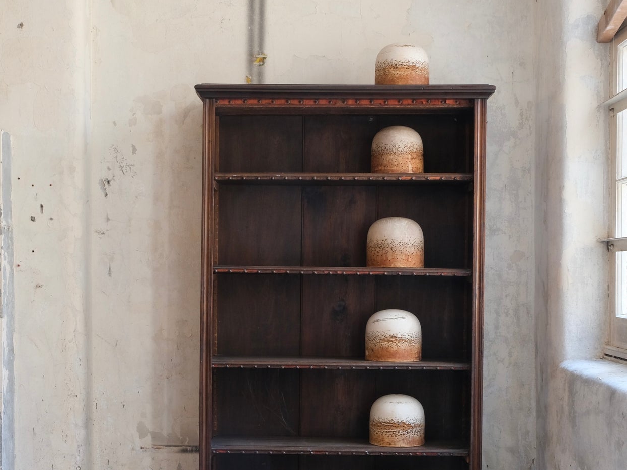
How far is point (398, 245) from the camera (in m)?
3.289
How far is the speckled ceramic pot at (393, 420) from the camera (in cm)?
327.9
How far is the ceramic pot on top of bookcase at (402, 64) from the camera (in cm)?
324.8
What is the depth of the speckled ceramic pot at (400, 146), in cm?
331.1
